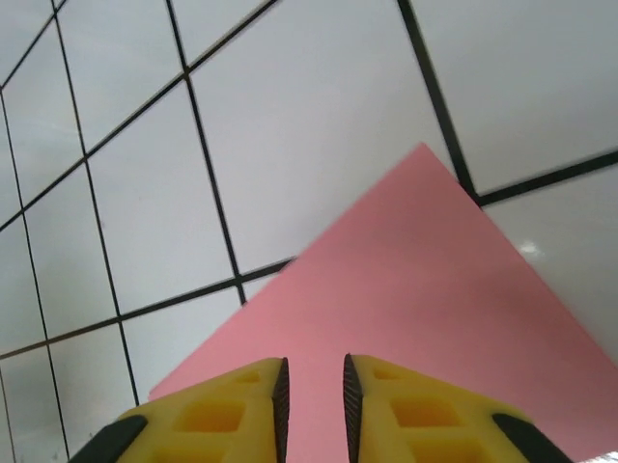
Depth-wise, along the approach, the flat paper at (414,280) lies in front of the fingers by 1.4 inches.
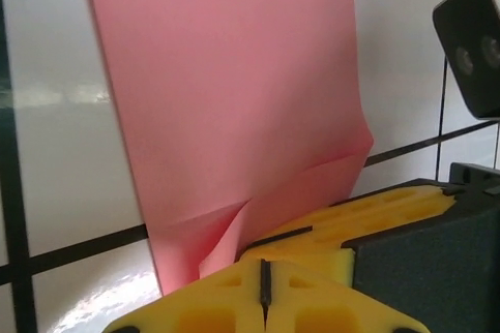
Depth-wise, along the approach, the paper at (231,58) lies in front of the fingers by 1.6 inches.
